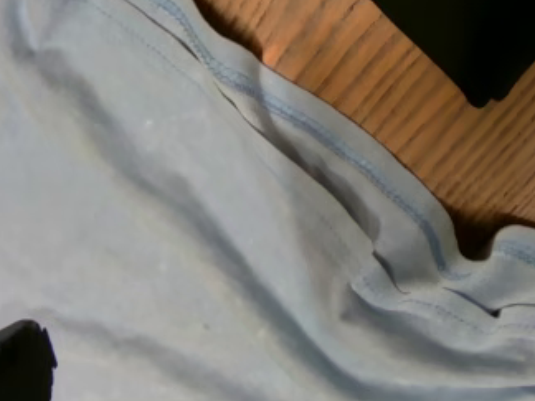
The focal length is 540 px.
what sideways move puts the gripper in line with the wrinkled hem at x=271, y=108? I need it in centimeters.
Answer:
Left 1.2 cm
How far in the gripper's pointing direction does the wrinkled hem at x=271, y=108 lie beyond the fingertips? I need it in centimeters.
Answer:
12.7 cm
